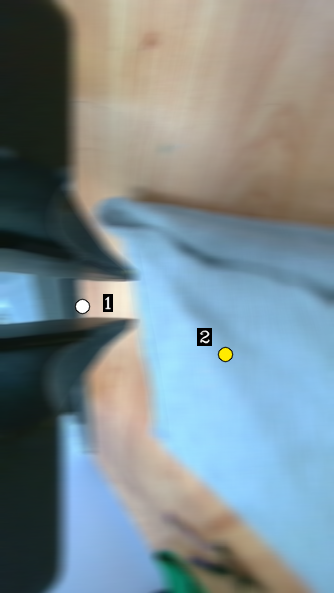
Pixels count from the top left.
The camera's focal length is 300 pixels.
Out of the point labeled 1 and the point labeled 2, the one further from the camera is the point labeled 1.
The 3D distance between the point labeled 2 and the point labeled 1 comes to 22.6 cm.
